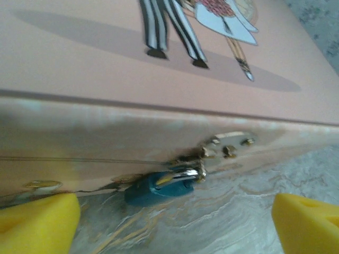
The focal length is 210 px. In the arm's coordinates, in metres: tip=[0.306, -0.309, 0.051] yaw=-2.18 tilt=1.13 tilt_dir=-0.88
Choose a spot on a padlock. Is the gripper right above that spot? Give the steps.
Padlock: pixel (161, 186)
Where the gripper would land: (144, 219)
Offset right in the image ≈ -0.011 m, ignoring height (the point only appears right of the landing spot because of the viewpoint)
Offset up in the image ≈ 0.005 m
Image right, in the arm's axes = (cos(yaw), sin(yaw)) = (cos(-2.18), sin(-2.18)) = (-0.572, -0.820)
Image up, in the arm's axes = (-sin(yaw), cos(yaw)) = (0.820, -0.572)
Move = offset right × image right + offset up × image up = -0.011 × (-0.572, -0.820) + 0.005 × (0.820, -0.572) = (0.010, 0.006) m
Target = tip + move = (0.306, -0.309) + (0.010, 0.006) = (0.316, -0.303) m
Distance to move = √(0.010² + 0.006²) = 0.012 m
Lined up (within 0.02 m)? 0.012 < 0.02, so yes
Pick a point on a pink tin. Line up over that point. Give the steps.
Pink tin: pixel (159, 90)
Where the gripper would land: (144, 219)
Offset right in the image ≈ -0.033 m, ignoring height (the point only appears right of the landing spot because of the viewpoint)
Offset up in the image ≈ 0.011 m
Image right, in the arm's axes = (cos(yaw), sin(yaw)) = (cos(-2.18), sin(-2.18)) = (-0.572, -0.820)
Image up, in the arm's axes = (-sin(yaw), cos(yaw)) = (0.820, -0.572)
Move = offset right × image right + offset up × image up = -0.033 × (-0.572, -0.820) + 0.011 × (0.820, -0.572) = (0.028, 0.021) m
Target = tip + move = (0.306, -0.309) + (0.028, 0.021) = (0.334, -0.288) m
Distance to move = √(0.028² + 0.021²) = 0.035 m
Already lined up (within 0.02 m)? 0.035 ≥ 0.02, so no
